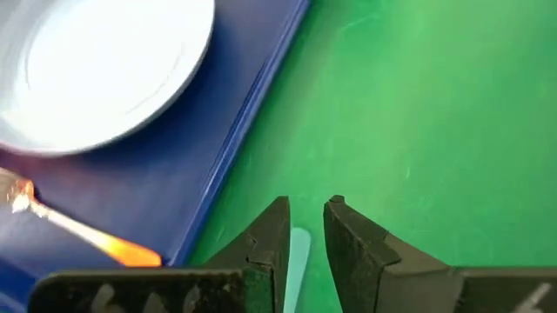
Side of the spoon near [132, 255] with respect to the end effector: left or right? left
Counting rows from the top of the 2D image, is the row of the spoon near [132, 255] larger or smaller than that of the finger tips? larger
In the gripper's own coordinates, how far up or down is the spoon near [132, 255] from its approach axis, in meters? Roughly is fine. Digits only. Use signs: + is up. -0.09
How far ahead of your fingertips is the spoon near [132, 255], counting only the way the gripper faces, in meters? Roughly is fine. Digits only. 0.09
